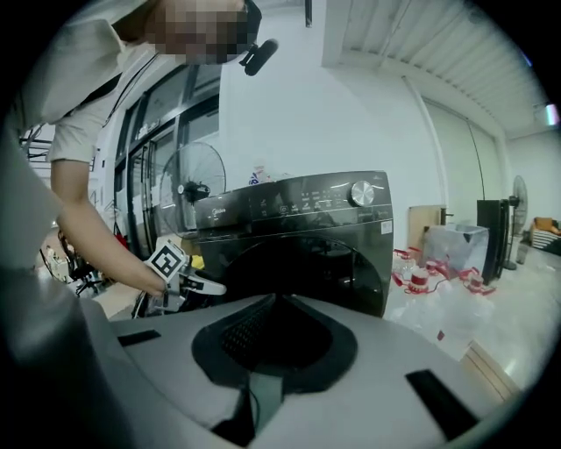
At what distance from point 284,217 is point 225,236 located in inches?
6.79

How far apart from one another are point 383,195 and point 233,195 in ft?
1.263

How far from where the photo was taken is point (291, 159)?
41.41 inches

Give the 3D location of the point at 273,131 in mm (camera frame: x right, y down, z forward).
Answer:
(-69, -836, 1024)

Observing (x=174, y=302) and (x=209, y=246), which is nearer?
(x=174, y=302)

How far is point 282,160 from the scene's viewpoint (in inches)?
41.88

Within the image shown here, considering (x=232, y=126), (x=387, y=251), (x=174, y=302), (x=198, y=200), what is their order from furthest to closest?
(x=232, y=126)
(x=198, y=200)
(x=387, y=251)
(x=174, y=302)

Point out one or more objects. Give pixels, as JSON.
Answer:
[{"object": "fan", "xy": [198, 180]}]

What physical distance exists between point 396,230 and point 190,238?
6.644 feet

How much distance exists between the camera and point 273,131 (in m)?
1.022

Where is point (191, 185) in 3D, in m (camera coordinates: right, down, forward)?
(-0.717, -0.325, 0.908)

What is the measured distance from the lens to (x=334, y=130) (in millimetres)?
950

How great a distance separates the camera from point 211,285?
0.920ft

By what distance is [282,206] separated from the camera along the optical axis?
314mm

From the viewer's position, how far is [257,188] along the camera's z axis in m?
0.318

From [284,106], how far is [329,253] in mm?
1338

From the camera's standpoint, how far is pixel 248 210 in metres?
0.329

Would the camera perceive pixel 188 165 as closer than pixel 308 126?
No
